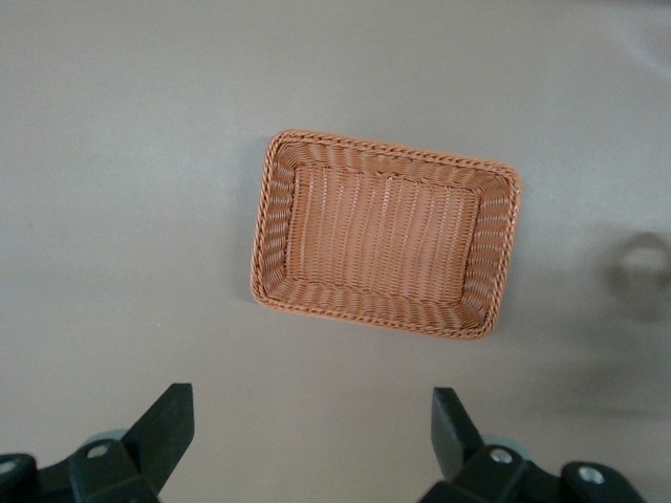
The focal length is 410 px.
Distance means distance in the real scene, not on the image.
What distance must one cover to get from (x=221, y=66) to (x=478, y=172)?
39.5 centimetres

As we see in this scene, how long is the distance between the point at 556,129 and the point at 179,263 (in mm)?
594

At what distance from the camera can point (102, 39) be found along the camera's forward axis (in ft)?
1.92

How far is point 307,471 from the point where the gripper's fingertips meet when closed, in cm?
56.7

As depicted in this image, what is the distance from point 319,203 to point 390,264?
140mm

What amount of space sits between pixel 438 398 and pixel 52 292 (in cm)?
68.5

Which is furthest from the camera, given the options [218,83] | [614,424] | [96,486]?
[614,424]

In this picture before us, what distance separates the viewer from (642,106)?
1.906 ft

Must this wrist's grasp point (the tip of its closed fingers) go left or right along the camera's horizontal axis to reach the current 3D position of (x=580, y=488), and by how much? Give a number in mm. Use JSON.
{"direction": "right", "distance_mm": 66}

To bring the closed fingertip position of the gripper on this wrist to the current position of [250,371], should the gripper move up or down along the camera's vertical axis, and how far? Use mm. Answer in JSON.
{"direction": "down", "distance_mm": 119}

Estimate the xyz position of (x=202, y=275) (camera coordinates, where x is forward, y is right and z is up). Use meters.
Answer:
(0.621, -0.208, -0.029)

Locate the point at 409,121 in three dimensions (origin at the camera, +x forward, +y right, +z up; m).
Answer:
(0.590, 0.103, 0.196)

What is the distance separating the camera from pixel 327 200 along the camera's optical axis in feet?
1.98

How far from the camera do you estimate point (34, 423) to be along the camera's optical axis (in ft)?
2.14

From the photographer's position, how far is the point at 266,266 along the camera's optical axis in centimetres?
57.5

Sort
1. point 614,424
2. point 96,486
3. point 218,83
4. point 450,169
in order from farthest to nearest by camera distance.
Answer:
point 614,424 → point 218,83 → point 450,169 → point 96,486

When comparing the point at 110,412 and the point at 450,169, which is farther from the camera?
the point at 110,412

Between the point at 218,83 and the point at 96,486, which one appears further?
the point at 218,83

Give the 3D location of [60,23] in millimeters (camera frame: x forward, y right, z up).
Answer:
(583, -402, 336)

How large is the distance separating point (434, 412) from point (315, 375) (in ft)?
1.68

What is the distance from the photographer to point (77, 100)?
0.59 meters

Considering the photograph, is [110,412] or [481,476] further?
[110,412]

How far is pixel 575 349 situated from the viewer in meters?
0.62

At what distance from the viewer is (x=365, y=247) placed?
24.09 inches

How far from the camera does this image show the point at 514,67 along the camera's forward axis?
1.896 ft

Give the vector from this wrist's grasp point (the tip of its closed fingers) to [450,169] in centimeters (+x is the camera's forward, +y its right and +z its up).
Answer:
(38.7, 16.2, 18.0)

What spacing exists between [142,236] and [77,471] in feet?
1.89
